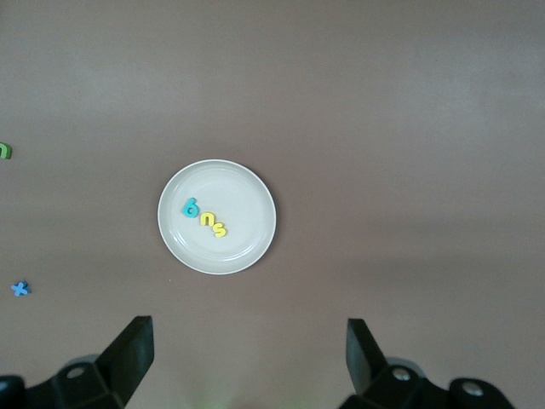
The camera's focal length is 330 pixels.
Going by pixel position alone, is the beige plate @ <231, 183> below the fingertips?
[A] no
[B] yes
A
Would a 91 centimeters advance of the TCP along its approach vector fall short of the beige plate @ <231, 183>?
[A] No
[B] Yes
A
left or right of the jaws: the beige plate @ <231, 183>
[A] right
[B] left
B
